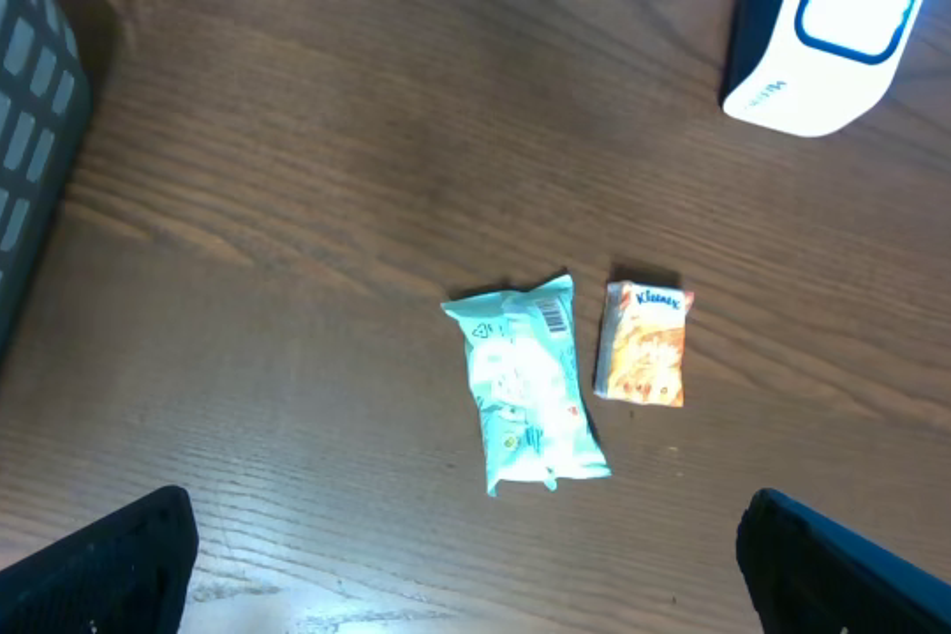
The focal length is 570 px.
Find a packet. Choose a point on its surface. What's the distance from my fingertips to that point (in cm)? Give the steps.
Where the fingertips would meet: at (458, 520), depth: about 9.5 cm
Packet: at (645, 309), depth: about 34.8 cm
Ahead = object depth - fingertip depth = 34.8 - 9.5 = 25.3 cm
Right of the fingertips: about 11.1 cm
Down from the fingertips: about -4.0 cm
Distance = sqrt(ahead^2 + right^2 + down^2) = sqrt(25.3^2 + 11.1^2 + (-4.0)^2) = 27.9 cm
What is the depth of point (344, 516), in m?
0.345
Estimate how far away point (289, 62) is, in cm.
35.2
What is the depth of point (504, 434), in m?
0.333
